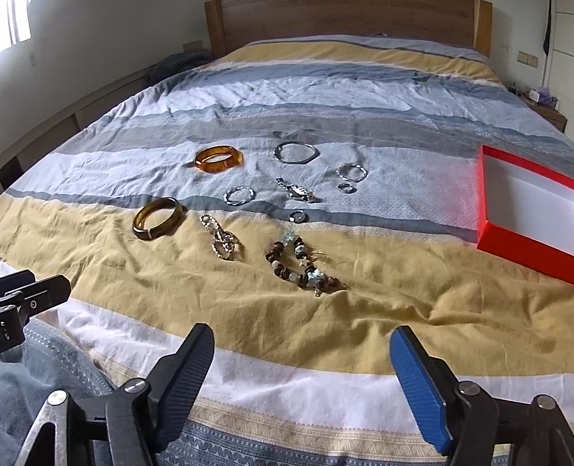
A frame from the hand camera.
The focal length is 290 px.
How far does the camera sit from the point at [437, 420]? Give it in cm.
About 5.8 centimeters from the camera.
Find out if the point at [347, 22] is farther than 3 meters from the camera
No.
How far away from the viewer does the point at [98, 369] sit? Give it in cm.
Somewhere near 19.8 centimeters.
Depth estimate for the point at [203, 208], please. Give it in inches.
About 14.4 inches.
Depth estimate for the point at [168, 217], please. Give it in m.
0.362 meters.
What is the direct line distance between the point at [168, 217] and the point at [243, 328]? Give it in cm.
Looks like 20.7 centimeters.
